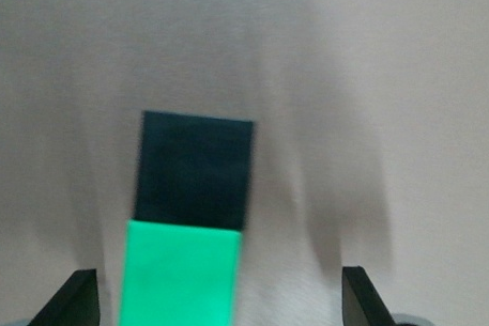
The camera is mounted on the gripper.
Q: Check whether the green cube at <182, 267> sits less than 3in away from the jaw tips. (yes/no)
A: Yes
